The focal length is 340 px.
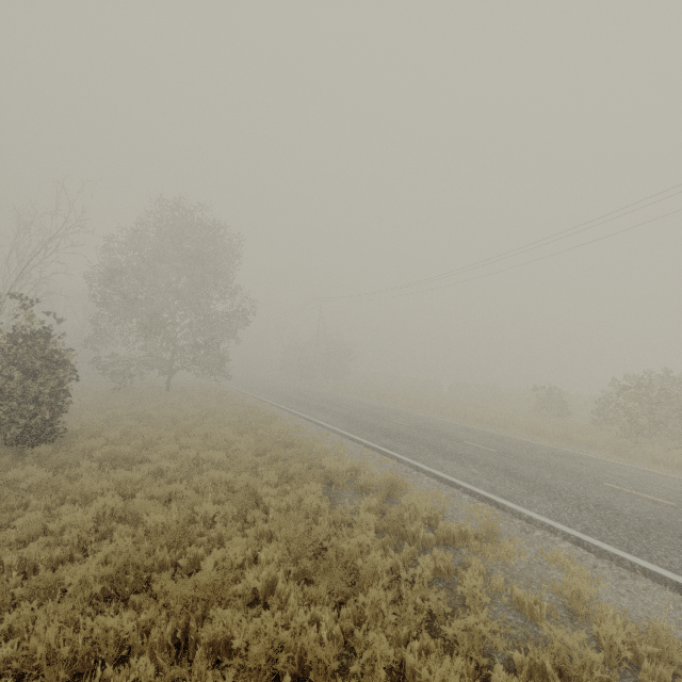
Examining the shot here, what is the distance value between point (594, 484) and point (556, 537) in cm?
368

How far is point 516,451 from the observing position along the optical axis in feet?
42.3

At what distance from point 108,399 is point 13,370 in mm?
13140

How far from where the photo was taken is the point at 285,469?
9.88 meters

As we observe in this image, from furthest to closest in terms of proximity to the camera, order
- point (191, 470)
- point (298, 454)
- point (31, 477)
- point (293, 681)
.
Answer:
point (298, 454) > point (191, 470) > point (31, 477) > point (293, 681)

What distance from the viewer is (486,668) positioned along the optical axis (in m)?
3.89

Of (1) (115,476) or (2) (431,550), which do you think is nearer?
(2) (431,550)

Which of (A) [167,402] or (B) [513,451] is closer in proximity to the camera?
(B) [513,451]

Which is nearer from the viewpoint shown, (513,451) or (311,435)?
(513,451)

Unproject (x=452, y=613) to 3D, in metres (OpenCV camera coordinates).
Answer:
(1.61, 3.94, 4.94)

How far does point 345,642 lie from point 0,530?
691 centimetres

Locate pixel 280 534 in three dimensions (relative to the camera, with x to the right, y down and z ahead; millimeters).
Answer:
(-1131, 3634, 6406)

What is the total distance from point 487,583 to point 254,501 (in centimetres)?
528

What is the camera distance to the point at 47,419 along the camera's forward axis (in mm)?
10547

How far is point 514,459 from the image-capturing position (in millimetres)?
11695

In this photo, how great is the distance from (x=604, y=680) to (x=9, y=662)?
6636mm

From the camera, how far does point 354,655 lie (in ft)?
13.9

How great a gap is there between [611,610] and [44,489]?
36.3 feet

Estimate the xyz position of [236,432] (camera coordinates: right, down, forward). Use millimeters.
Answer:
(-4384, 3805, 14242)

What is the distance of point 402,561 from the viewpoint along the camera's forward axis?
19.2 ft

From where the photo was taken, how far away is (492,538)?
6695 millimetres

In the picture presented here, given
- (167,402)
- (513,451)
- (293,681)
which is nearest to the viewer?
(293,681)
